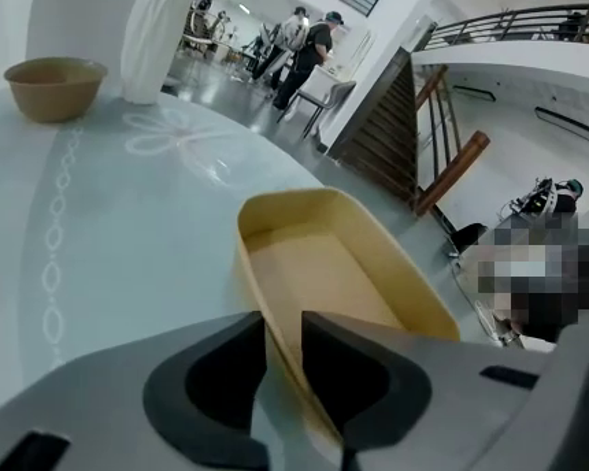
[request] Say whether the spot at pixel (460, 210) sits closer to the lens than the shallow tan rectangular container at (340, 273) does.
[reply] No.
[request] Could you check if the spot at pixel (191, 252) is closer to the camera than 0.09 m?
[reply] No.
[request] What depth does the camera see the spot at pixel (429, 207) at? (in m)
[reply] Looks like 2.340 m.
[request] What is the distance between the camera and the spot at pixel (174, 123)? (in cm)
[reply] Depth: 22.7 cm.
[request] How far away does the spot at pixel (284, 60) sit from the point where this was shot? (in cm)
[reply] 209.3 cm, roughly.
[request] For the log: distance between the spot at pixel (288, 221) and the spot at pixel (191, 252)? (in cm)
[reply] Roughly 7.7 cm.
